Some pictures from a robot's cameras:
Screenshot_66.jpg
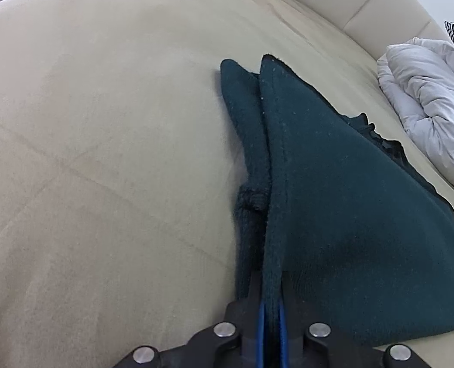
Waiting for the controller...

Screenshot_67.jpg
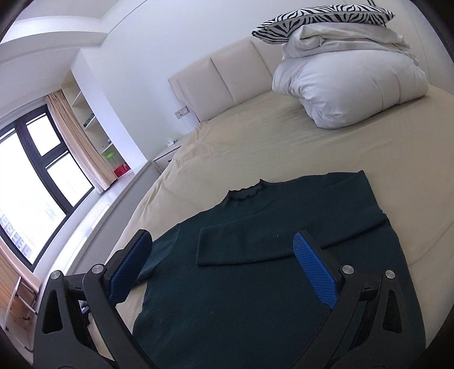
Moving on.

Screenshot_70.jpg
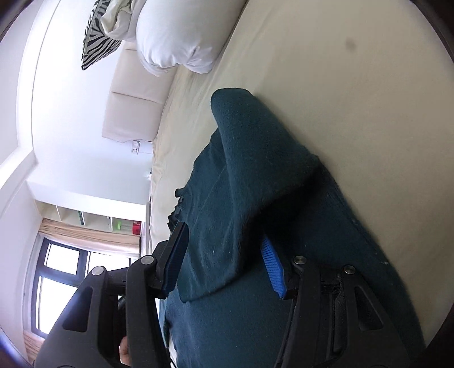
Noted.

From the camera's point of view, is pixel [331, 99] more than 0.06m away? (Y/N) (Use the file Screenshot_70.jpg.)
Y
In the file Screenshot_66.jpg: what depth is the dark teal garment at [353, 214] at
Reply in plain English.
0.174m or so.
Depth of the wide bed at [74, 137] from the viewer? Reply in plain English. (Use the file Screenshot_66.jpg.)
The depth is 0.112m.
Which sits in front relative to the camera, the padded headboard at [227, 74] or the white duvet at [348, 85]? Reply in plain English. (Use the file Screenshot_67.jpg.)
Should be the white duvet.
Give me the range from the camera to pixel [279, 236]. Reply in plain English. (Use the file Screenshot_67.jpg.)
That's 0.321m.
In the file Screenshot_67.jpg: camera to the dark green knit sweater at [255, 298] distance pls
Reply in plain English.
That's 0.246m.
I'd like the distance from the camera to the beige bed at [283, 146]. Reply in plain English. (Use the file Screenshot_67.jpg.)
Its depth is about 0.596m.
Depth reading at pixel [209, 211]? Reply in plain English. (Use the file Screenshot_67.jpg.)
Pixel [209, 211] sits about 0.505m away.
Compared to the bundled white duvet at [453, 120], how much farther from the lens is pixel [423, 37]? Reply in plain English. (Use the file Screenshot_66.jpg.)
Just about 0.778m.
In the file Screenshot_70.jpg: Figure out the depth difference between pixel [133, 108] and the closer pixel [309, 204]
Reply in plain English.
That's about 1.372m.
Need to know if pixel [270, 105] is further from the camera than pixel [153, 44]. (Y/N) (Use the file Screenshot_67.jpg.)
N
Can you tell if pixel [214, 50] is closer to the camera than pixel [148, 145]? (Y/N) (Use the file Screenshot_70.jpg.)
Y
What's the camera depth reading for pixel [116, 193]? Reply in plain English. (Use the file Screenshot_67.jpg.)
1.630m, roughly.
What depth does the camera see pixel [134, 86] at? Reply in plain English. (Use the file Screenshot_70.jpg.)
Approximately 1.313m.
